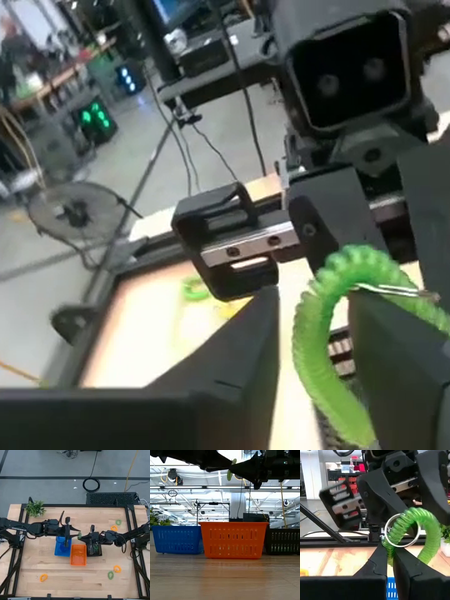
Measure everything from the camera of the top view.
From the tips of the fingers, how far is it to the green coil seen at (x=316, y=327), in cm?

1.0 cm

